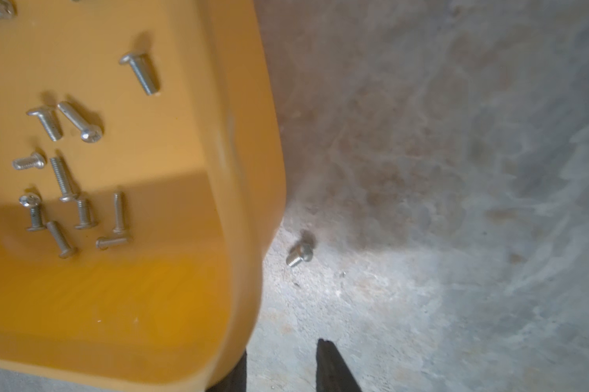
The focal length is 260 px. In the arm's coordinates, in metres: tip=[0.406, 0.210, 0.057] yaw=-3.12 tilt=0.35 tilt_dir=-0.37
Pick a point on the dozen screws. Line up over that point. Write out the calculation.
Dozen screws: at (60, 176)
Where the gripper would land: (309, 285)
Gap right in the picture: about -0.149 m
Gap up in the picture: about 0.041 m
Picture right, in the arm's axes = (cos(yaw), sin(yaw)) = (cos(-3.12), sin(-3.12)) = (-1.000, -0.022)
Picture up, in the arm's axes = (-sin(yaw), cos(yaw)) = (0.022, -1.000)
Move = gap right * picture right + gap up * picture up = -0.149 * (-1.000, -0.022) + 0.041 * (0.022, -1.000) = (0.150, -0.038) m
New position = tip + move = (0.406, 0.210) + (0.150, -0.038) = (0.556, 0.172) m
Distance to move = sqrt(0.150^2 + (-0.038)^2) = 0.155 m
Lined up before moving (within 0.02 m)? 0.155 >= 0.02, so no
